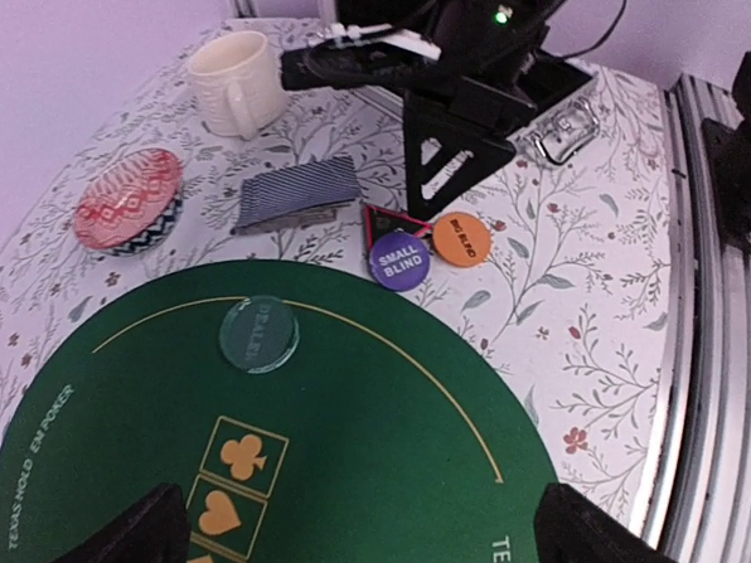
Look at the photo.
[request] If you subtract the horizontal image position of the dealer puck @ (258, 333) from that of the round orange button @ (460, 237), measured from the left edge, is the result positive?
[reply] yes
[request] From the wrist camera's view, which side of the dealer puck faces away from the gripper: left or right?
[reply] left
[request] If objects were handed over in order from the top of the image to the bottom, which of the round orange button @ (460, 237) or the dealer puck would be handed over first?
[reply] the round orange button
[request] If this photo were flipped horizontally, would the round orange button @ (460, 237) appear on the left or right side of the gripper?
[reply] left
